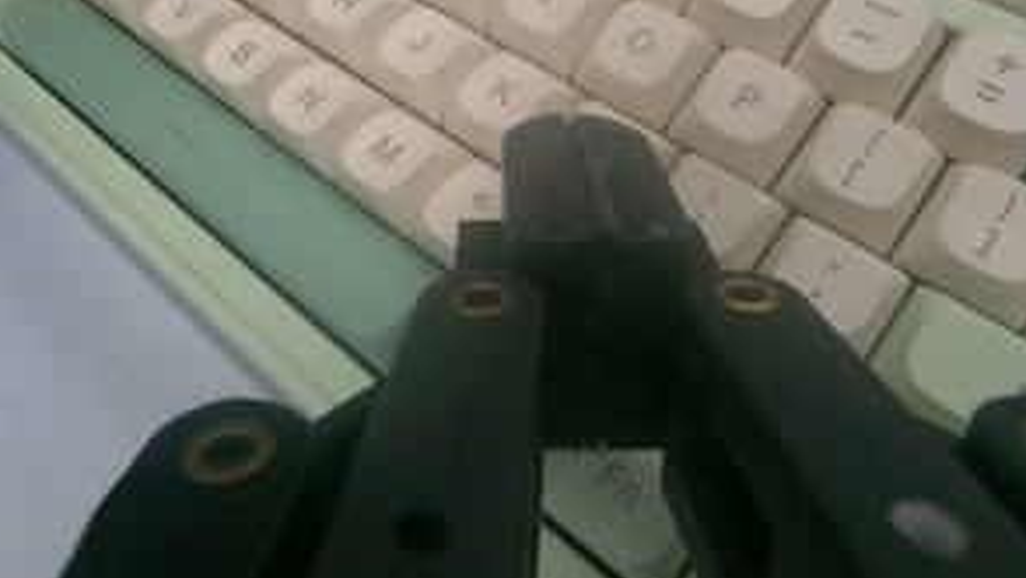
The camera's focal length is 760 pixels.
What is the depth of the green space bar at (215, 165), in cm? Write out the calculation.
True size ≈ 1.7 cm
Edges: (185, 206), (247, 125)
Apparent size = √((247 − 185)² + (206 − 125)²) = 102 px
Distance = focal length × true size ÷ apparent size = 760 × 1.7 ÷ 102 = 12.7 cm
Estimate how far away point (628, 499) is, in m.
0.091
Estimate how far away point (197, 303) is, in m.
0.126
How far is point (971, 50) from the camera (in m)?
0.105
